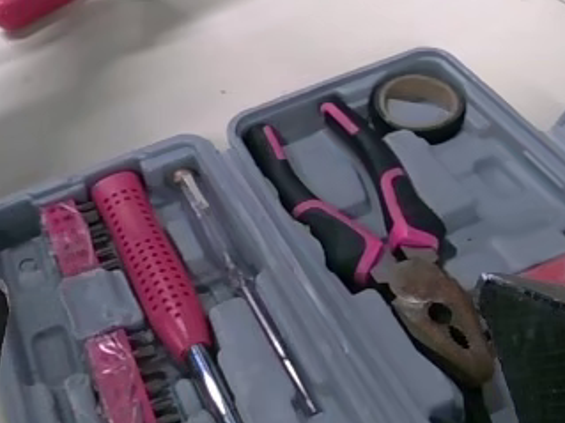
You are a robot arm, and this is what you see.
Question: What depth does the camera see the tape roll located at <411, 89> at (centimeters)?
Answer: 34.3

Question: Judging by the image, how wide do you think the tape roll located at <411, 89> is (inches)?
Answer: 1.7

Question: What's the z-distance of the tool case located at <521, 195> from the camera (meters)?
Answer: 0.290

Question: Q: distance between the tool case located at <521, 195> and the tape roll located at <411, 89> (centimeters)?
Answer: 8.3

